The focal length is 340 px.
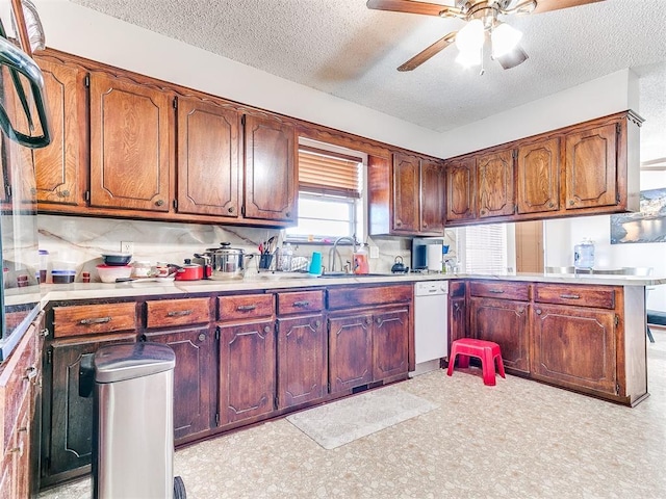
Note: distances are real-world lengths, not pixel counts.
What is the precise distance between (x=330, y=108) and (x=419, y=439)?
111 inches

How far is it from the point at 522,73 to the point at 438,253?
1845mm

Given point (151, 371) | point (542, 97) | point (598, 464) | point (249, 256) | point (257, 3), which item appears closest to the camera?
point (151, 371)

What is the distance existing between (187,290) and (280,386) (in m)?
0.90

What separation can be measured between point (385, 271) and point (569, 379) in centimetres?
187

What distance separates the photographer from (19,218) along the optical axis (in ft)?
3.34

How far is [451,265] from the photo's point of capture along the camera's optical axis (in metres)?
4.15

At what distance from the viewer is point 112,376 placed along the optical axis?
138 cm

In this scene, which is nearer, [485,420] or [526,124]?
[485,420]

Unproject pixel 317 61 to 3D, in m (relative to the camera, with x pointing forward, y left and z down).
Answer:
(2.74, 0.12, -1.50)

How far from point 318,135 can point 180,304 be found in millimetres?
1895

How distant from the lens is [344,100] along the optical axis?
3.40m

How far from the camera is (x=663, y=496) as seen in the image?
1551 mm

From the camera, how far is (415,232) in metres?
3.71

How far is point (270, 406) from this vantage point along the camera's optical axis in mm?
2227

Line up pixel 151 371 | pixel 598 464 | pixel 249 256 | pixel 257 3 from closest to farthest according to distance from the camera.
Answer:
pixel 151 371 < pixel 598 464 < pixel 257 3 < pixel 249 256

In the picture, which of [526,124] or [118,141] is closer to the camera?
[118,141]

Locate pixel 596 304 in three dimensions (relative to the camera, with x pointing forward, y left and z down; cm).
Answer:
(263, -202, 42)

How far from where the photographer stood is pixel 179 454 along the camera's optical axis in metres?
1.88

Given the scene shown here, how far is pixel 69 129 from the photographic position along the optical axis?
195 cm

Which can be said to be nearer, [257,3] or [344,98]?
[257,3]

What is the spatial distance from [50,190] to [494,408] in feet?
10.3

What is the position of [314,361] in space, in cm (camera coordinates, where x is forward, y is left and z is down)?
(244, 13, 79)
